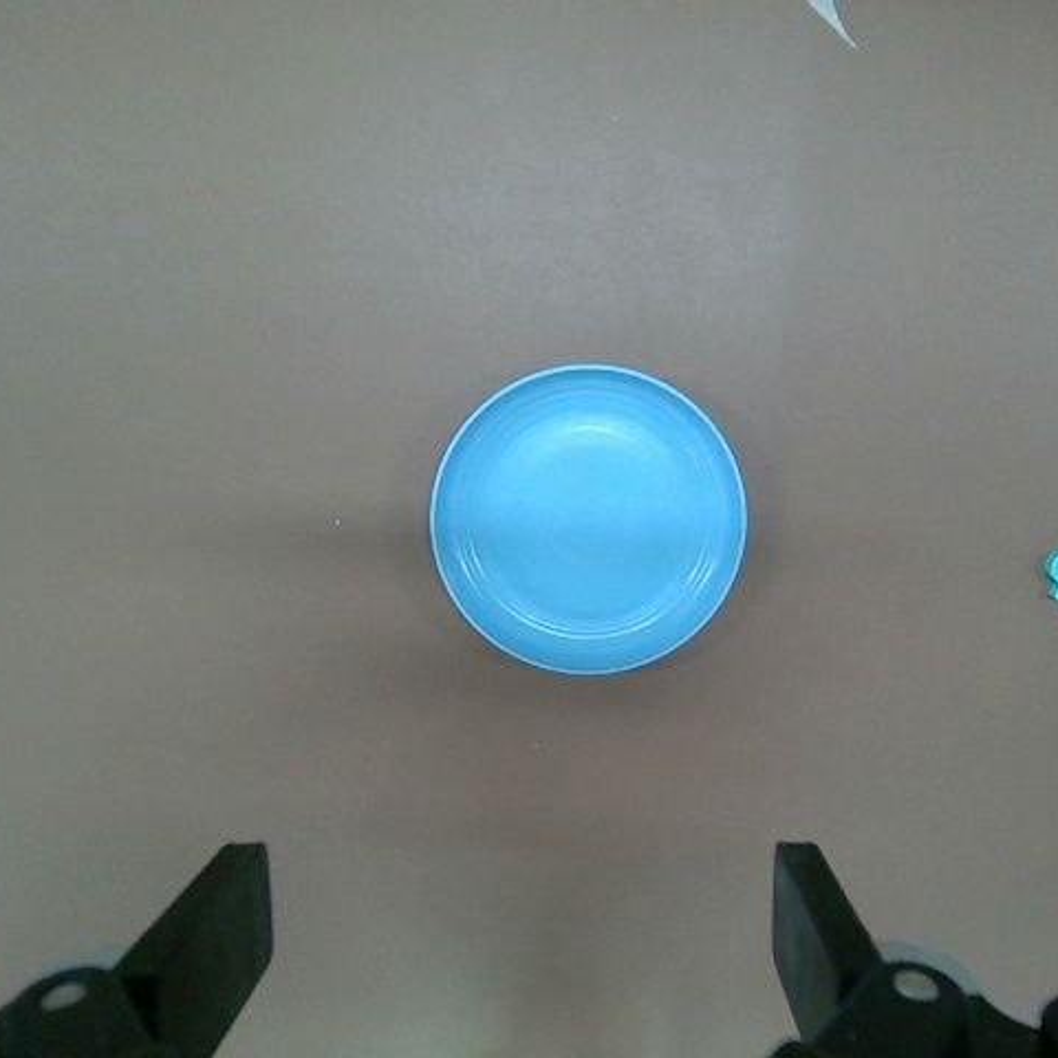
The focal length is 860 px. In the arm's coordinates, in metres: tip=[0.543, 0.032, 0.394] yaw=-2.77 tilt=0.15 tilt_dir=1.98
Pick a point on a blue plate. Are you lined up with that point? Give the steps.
Blue plate: pixel (587, 512)
Going straight down, the gripper lands at: (556, 488)
Offset right in the picture ≈ 0.019 m
Offset up in the picture ≈ -0.016 m
Picture right, in the arm's axes = (cos(yaw), sin(yaw)) = (cos(-2.77), sin(-2.77)) = (-0.932, -0.363)
Picture up, in the arm's axes = (-sin(yaw), cos(yaw)) = (0.363, -0.932)
Move = offset right * picture right + offset up * picture up = 0.019 * (-0.932, -0.363) + (-0.016) * (0.363, -0.932) = (-0.024, 0.008) m
Goal = tip + move = (0.543, 0.032) + (-0.024, 0.008) = (0.519, 0.040) m
Length of the move = sqrt((-0.024)^2 + 0.008^2) = 0.025 m
Lined up (within 0.02 m)? 0.025 >= 0.02, so no
